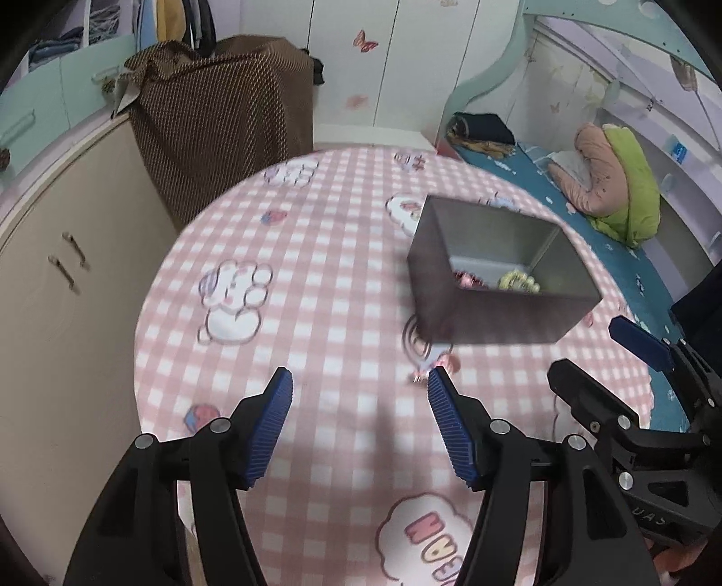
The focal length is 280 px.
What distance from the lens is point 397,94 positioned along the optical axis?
1.194 meters

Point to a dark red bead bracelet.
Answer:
[465,279]

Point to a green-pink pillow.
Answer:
(619, 180)

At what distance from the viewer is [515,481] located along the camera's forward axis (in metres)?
0.052

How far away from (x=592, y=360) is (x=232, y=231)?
1.277 ft

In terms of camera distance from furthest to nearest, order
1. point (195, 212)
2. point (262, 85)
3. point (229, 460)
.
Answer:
point (195, 212)
point (262, 85)
point (229, 460)

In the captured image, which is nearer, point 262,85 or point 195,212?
point 262,85

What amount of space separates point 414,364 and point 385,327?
36mm

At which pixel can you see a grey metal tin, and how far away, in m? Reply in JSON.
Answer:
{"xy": [496, 310], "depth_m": 0.166}

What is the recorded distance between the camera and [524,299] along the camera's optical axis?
0.516 feet

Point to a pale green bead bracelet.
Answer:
(520, 280)

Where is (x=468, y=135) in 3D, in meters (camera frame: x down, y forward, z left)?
(-0.831, 1.142, -0.529)

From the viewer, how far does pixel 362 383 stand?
0.180 m

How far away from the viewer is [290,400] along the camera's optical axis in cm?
11.6

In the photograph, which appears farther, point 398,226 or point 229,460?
point 398,226

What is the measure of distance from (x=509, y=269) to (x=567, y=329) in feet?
0.300

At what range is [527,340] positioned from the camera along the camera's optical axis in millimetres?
205

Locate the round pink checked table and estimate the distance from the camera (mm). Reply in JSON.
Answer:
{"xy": [316, 325], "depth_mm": 202}

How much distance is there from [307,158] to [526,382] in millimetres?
379

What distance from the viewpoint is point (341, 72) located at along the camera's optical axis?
3.503 feet

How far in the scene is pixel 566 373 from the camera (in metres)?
0.101

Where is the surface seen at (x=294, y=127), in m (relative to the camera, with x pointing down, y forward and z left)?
(-0.581, 0.779, 0.225)
